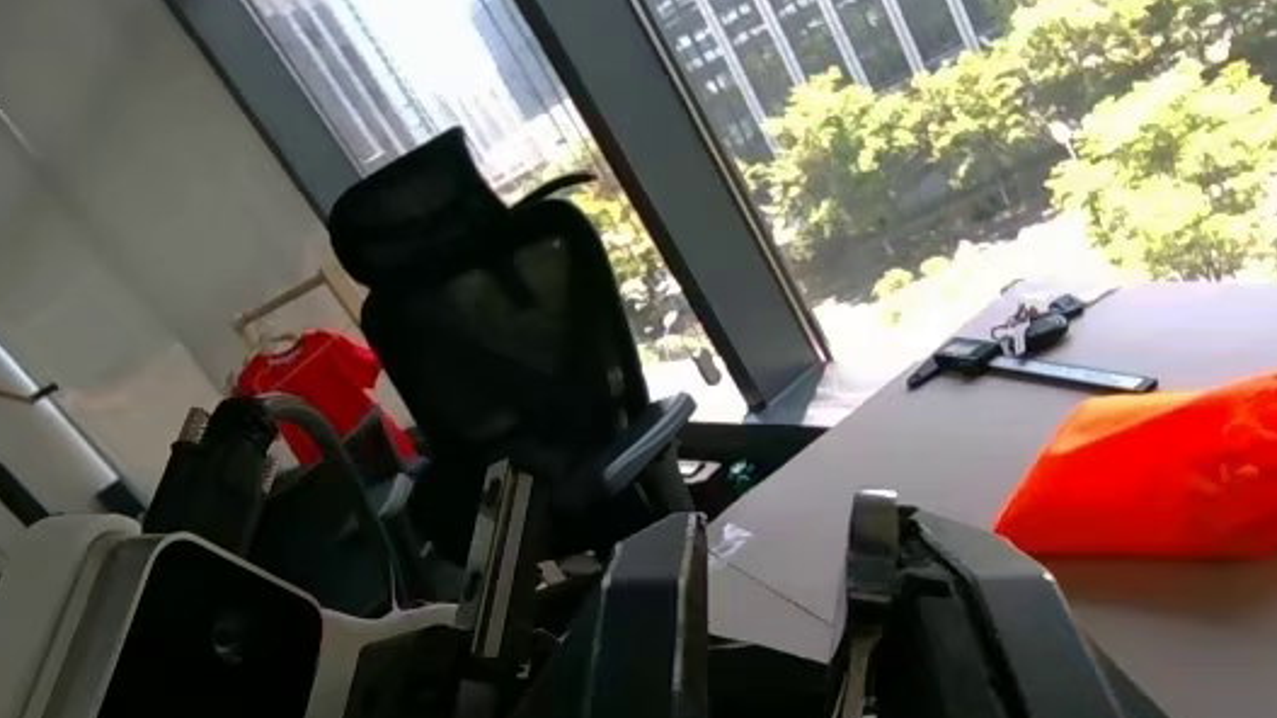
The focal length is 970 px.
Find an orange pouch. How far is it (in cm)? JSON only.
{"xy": [1227, 474], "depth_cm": 45.2}
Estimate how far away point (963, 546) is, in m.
0.09
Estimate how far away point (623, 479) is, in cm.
100.7
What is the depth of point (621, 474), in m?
1.00
